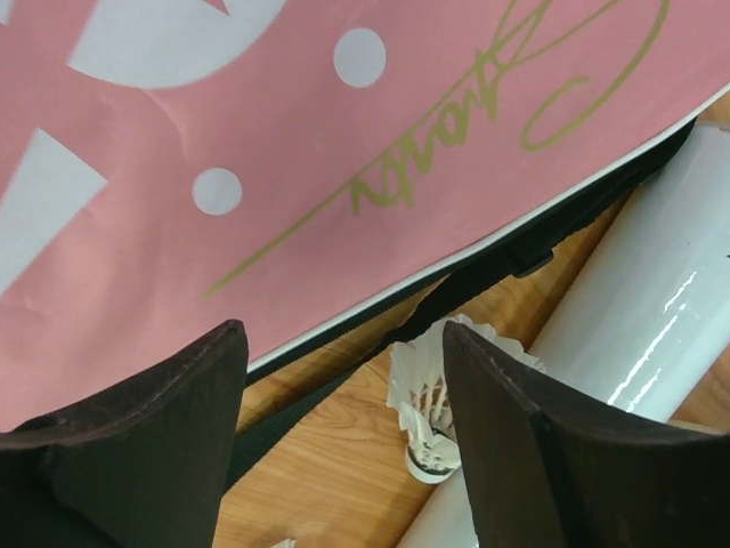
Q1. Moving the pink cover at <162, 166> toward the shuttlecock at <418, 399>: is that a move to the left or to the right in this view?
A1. Right.

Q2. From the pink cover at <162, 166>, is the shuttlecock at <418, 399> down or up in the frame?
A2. Down.

